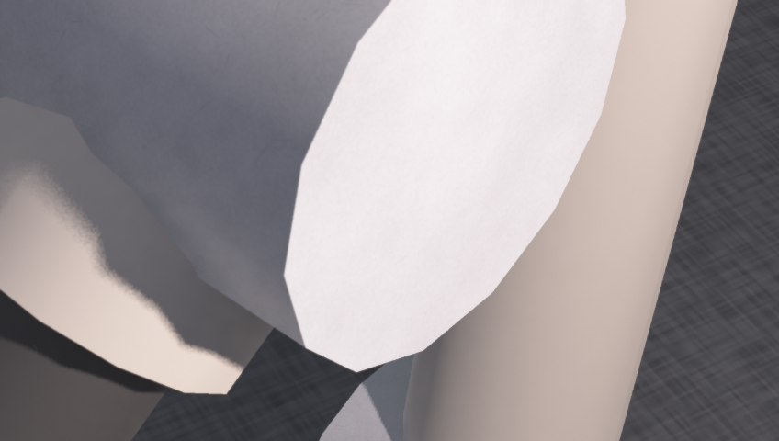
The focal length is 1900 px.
Input: How far from the camera would you say the spot at pixel (x=211, y=354) is?
Output: roughly 0.396 metres
Input: depth of the spot at pixel (x=366, y=226)
Output: roughly 0.367 metres
Input: Estimate the camera's range to the spot at pixel (x=411, y=122).
Output: roughly 0.362 metres
Input: From the camera's point of view, which is nearer: the spot at pixel (x=764, y=146) or the spot at pixel (x=265, y=300)?
Output: the spot at pixel (x=265, y=300)
